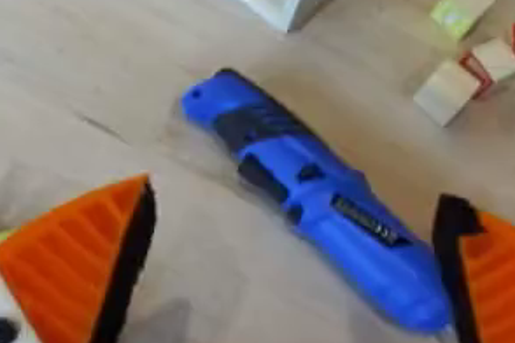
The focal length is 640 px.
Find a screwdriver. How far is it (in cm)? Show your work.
Position in the image: (326, 209)
Edges: (296, 230), (356, 171)
Size in pixels = √((356 - 296)² + (230 - 171)²) = 84 px
Real size ≈ 4.9 cm
Depth = focal length × real size / size in pixels = 640 × 4.9 / 84 = 37.3 cm
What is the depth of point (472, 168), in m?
0.442
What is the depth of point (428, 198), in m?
0.424
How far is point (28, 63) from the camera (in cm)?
39.9
